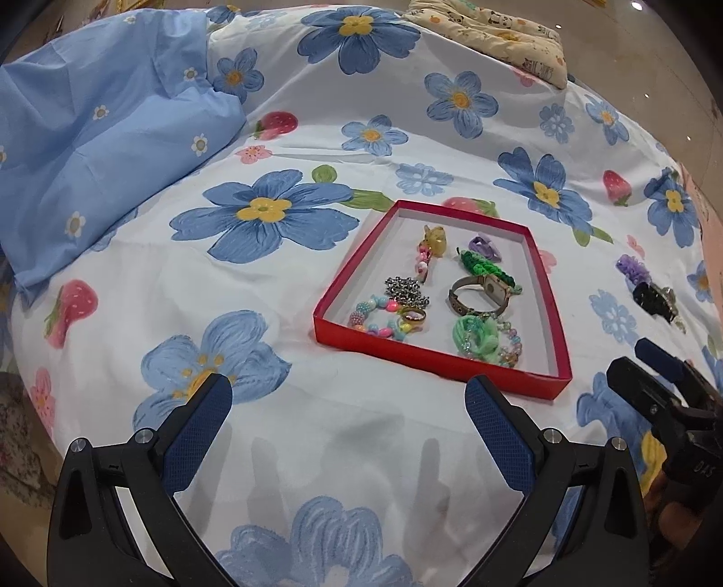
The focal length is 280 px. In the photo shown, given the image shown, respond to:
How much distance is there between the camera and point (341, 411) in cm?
14.0

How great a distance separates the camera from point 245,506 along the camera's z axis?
0.321ft

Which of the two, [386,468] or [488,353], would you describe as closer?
[386,468]

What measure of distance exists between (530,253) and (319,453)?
1.153ft

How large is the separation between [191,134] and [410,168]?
469mm

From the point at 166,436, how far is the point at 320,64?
709mm

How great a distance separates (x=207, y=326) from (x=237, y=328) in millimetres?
27

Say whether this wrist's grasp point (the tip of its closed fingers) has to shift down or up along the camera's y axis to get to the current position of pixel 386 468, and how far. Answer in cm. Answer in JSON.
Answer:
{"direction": "down", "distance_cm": 5.0}

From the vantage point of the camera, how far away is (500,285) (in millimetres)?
254

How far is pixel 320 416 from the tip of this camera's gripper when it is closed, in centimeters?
3.1

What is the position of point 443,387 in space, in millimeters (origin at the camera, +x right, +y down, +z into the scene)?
(60, 56, 163)

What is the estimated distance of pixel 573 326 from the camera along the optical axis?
0.779 ft

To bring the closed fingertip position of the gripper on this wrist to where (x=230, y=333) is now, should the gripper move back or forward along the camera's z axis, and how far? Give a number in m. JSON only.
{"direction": "forward", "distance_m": 0.057}

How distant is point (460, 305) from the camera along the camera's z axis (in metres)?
0.250

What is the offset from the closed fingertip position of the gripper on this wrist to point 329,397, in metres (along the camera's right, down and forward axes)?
(-0.010, 0.019, 0.015)

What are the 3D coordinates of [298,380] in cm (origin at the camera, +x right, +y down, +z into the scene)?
(-2.8, 4.6, 14.9)

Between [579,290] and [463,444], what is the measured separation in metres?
0.318

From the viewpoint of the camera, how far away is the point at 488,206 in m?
0.427

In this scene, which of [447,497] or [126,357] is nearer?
[447,497]

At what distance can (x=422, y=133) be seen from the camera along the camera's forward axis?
53.9 cm

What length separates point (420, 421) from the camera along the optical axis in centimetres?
13.7

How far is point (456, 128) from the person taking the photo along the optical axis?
0.512m

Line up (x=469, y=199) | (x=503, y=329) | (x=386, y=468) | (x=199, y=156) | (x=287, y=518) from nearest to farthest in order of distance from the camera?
(x=287, y=518) → (x=386, y=468) → (x=503, y=329) → (x=469, y=199) → (x=199, y=156)

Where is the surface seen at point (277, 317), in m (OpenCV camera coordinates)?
(-0.055, 0.015, 0.209)

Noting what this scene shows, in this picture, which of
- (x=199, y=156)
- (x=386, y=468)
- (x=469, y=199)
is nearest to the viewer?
(x=386, y=468)

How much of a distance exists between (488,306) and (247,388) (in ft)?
0.775
